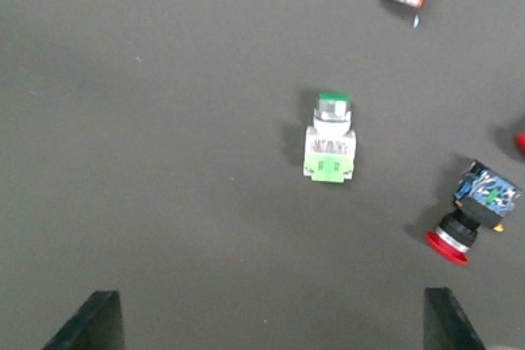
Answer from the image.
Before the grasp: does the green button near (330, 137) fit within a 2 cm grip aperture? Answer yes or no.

no

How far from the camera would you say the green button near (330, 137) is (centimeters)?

37.8

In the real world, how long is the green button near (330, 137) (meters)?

0.066

